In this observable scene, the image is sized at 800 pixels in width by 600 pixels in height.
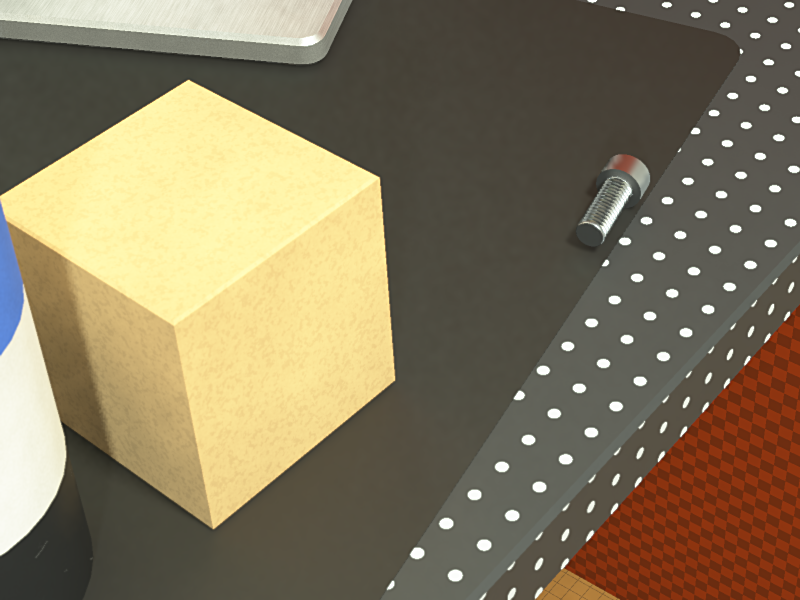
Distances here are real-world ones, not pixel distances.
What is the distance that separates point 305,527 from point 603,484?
0.282 ft

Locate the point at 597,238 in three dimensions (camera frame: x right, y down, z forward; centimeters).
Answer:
(6.2, -1.9, 52.6)

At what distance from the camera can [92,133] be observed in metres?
0.595

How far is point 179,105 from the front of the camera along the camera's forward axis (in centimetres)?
47.1

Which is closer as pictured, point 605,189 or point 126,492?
point 126,492

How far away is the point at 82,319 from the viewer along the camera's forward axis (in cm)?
43.8

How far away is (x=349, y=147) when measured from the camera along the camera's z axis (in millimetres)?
580

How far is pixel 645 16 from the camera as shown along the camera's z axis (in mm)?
633

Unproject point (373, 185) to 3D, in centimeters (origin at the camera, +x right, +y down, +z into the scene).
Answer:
(-0.7, -3.0, 44.2)

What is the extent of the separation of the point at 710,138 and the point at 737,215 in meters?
0.042

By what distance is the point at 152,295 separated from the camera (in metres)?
0.411

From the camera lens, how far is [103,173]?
449 millimetres

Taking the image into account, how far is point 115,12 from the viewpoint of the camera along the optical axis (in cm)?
63.2

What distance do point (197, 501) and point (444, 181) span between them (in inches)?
6.40

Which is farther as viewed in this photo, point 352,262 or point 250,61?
point 250,61

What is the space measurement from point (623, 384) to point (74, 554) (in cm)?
16.5

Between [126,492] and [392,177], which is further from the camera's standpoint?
[392,177]

